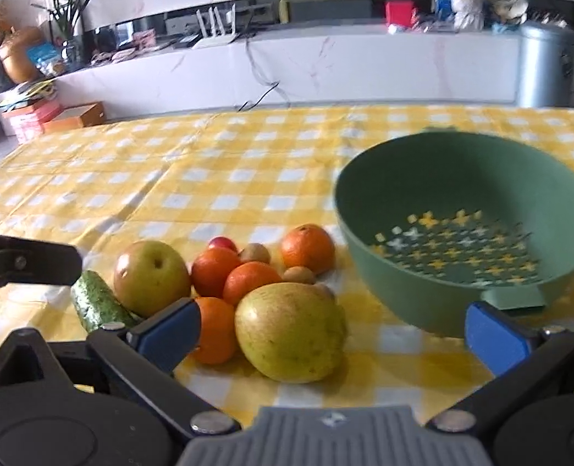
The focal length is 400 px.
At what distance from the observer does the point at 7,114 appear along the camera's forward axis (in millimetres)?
1973

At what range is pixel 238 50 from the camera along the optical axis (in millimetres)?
1721

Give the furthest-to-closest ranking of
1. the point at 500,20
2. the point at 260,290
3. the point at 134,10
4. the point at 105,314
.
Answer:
the point at 134,10 → the point at 500,20 → the point at 105,314 → the point at 260,290

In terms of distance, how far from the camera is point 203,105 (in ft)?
6.282

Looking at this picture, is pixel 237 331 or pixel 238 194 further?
pixel 238 194

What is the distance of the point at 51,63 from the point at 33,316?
7.419 ft

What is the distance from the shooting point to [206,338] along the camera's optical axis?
0.258m

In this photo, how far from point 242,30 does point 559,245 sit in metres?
1.920

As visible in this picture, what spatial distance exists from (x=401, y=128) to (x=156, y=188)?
13.27 inches

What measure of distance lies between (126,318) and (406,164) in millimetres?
262

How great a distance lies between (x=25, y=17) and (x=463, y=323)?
2904mm

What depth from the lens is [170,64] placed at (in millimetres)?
1814

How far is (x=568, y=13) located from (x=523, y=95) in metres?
0.659

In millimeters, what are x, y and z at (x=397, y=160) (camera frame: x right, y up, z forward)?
(95, 63, 344)

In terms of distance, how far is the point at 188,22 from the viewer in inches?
75.52

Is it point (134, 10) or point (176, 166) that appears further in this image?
point (134, 10)

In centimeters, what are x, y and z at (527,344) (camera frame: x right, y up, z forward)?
(5.8, -2.9, 8.7)

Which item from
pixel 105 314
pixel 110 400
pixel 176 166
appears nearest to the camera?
pixel 110 400

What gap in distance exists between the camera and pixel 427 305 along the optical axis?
227 millimetres

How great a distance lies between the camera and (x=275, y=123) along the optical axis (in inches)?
24.02

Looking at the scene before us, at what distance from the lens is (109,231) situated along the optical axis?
1.423 feet

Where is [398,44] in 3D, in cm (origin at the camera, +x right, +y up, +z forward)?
(46.3, 80.1, 157.4)

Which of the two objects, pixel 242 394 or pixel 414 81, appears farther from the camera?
pixel 414 81
